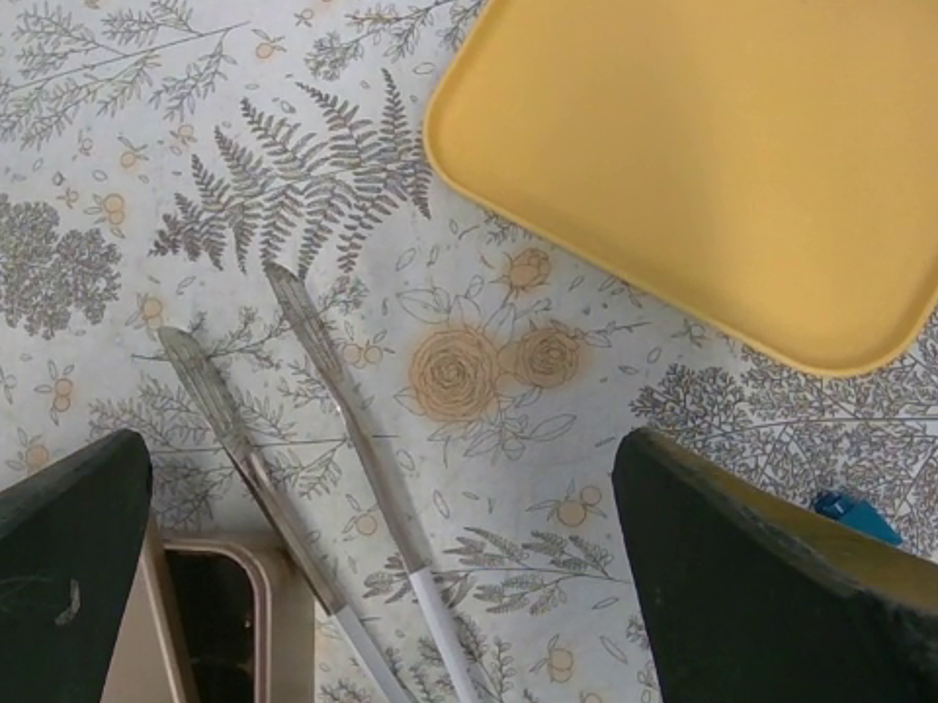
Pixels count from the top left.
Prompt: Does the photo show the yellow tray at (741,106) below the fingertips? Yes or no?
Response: No.

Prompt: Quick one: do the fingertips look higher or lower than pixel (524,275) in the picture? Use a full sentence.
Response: The fingertips are lower in the picture.

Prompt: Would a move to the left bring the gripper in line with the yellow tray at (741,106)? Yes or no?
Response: No.

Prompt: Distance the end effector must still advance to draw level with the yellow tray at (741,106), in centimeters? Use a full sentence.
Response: Moving straight along its axis, the tool tip reaches the level of the yellow tray at (741,106) after 22.7 centimeters.

